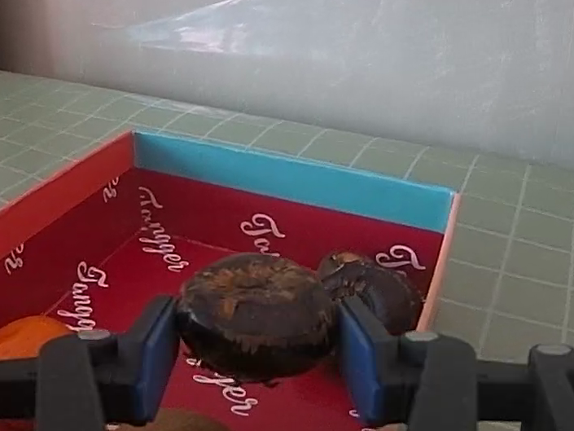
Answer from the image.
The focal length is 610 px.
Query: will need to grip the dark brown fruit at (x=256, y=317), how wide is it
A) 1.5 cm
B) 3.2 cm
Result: B
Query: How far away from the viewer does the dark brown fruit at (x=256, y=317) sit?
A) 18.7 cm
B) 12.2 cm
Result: B
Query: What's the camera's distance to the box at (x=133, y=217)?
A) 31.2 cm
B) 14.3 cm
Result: A
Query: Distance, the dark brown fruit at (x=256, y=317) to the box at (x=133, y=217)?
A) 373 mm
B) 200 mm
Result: B
